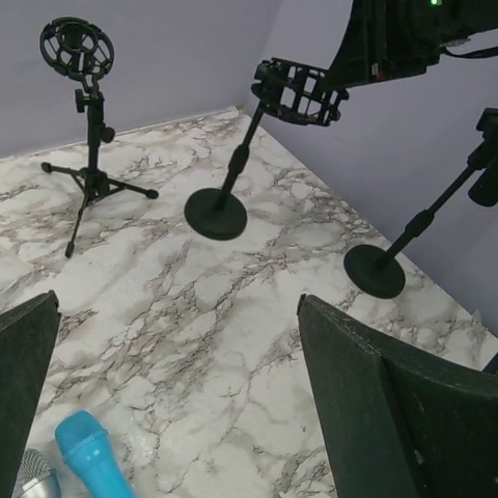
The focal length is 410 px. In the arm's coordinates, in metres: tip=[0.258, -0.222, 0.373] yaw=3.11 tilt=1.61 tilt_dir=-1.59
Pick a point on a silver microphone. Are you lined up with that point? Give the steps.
Silver microphone: at (36, 477)
Spot straight below the gripper: below the picture
Offset right in the picture ≈ -0.066 m
Offset up in the picture ≈ 0.008 m
Picture right, in the arm's axes = (cos(yaw), sin(yaw)) = (cos(3.11), sin(3.11)) = (-1.000, 0.032)
Picture up, in the arm's axes = (-sin(yaw), cos(yaw)) = (-0.032, -1.000)
Move = offset right · picture right + offset up · picture up = -0.066 · (-1.000, 0.032) + 0.008 · (-0.032, -1.000) = (0.066, -0.010) m
New position = tip + move = (0.258, -0.222) + (0.066, -0.010) = (0.324, -0.232) m
Length of the move = √(0.066² + (-0.010)²) = 0.067 m
Lined up (within 0.02 m)? 0.067 ≥ 0.02, so no
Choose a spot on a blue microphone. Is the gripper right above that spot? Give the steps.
Blue microphone: at (84, 445)
Spot straight below the gripper: below the picture
Offset right in the picture ≈ -0.029 m
Offset up in the picture ≈ 0.038 m
Picture right, in the arm's axes = (cos(yaw), sin(yaw)) = (cos(3.11), sin(3.11)) = (-1.000, 0.032)
Picture up, in the arm's axes = (-sin(yaw), cos(yaw)) = (-0.032, -1.000)
Move = offset right · picture right + offset up · picture up = -0.029 · (-1.000, 0.032) + 0.038 · (-0.032, -1.000) = (0.028, -0.039) m
New position = tip + move = (0.258, -0.222) + (0.028, -0.039) = (0.286, -0.261) m
Length of the move = √(0.028² + (-0.039)²) = 0.048 m
Lined up (within 0.02 m)? 0.048 ≥ 0.02, so no
